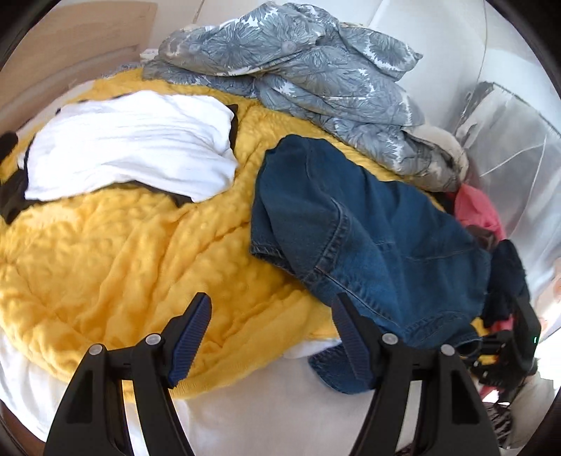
In this photo, of pixel (393, 146) and pixel (220, 69), the one closer to the camera is pixel (220, 69).
In this photo, of pixel (297, 234) and pixel (288, 116), the one closer to the camera is pixel (297, 234).
In this photo, of pixel (191, 194) and pixel (283, 370), the one closer to the camera is pixel (283, 370).
Measured in 3D, the distance from pixel (288, 116) to pixel (220, 69) is 23 centimeters.
Pixel (279, 325) has a depth from the camera of 17 centimeters.
